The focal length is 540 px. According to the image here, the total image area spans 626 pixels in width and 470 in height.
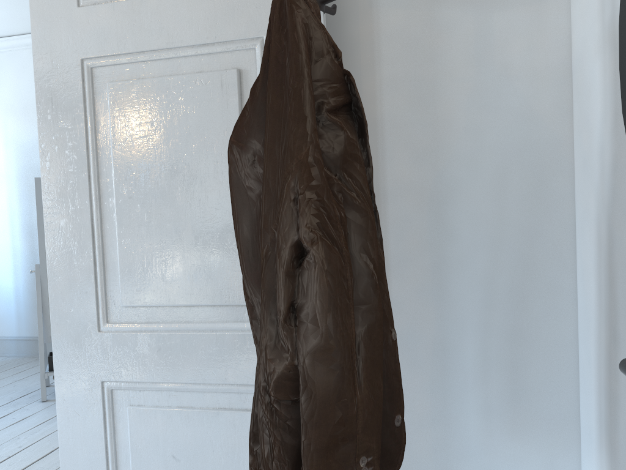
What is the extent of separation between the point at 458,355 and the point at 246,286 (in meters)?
0.54

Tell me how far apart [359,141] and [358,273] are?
19cm

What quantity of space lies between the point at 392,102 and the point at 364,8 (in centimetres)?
21

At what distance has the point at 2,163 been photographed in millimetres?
4874

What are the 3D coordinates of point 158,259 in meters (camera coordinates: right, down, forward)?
(-0.34, 0.03, 1.18)

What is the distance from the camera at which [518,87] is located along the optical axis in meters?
1.08

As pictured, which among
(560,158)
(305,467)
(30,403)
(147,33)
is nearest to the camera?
(305,467)

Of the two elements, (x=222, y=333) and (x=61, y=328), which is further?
(x=61, y=328)

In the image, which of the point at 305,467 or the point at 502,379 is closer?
the point at 305,467

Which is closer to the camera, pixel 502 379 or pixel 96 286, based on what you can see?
pixel 502 379

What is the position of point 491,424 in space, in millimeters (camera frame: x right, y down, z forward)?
(372, 373, 1128)

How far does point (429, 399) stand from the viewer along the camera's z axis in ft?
3.78

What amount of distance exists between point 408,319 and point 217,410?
0.45 m

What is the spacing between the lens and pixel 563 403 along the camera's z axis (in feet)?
3.59

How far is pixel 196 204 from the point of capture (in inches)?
45.3

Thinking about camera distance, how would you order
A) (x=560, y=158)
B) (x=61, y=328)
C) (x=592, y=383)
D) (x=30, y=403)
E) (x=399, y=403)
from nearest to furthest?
(x=399, y=403) < (x=592, y=383) < (x=560, y=158) < (x=61, y=328) < (x=30, y=403)

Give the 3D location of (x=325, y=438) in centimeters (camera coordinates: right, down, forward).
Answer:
(2, 24, 67)

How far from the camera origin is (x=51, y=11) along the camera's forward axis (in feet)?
3.94

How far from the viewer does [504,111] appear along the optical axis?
109 cm

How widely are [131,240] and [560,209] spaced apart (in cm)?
90

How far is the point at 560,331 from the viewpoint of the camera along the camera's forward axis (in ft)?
3.57

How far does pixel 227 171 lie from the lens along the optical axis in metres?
1.13

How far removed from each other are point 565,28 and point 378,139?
1.36 feet
